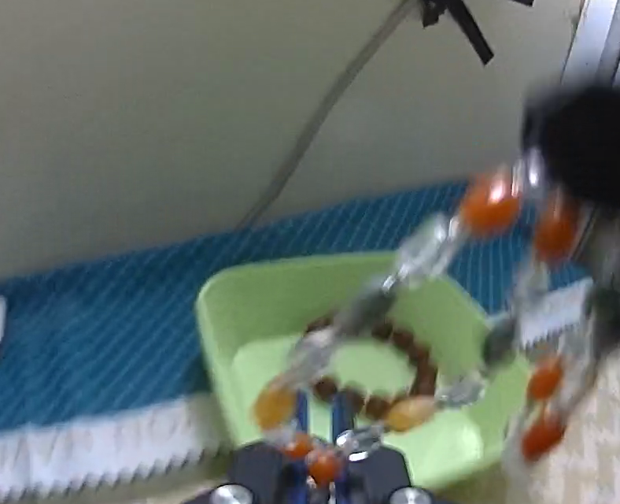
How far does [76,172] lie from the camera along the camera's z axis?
0.316 metres

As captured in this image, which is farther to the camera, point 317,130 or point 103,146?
point 317,130

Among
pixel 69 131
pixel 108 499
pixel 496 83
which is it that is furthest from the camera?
pixel 496 83

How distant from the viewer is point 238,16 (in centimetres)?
32.1

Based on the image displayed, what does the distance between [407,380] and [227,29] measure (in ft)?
0.896

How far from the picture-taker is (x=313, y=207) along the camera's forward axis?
441 mm

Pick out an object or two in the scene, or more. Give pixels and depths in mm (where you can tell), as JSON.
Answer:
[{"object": "teal cover", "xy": [71, 299], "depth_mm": 319}, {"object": "light green tray", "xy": [223, 308], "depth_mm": 291}, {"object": "brown bead bracelet", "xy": [423, 359]}]

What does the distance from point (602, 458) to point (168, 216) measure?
36.3 cm

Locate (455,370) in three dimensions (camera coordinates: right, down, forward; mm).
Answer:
(96, 76, 302)

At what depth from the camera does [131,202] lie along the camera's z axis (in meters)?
0.350

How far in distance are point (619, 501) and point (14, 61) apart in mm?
473

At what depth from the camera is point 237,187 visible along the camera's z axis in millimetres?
392

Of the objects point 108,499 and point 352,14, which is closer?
point 108,499

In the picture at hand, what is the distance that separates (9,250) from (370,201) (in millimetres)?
325

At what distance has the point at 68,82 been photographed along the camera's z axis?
0.929 ft

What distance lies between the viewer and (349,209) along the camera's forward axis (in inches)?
17.93

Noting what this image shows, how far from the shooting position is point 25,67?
262 mm

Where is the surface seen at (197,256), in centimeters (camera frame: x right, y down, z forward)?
(-8.9, 0.3, 37.9)
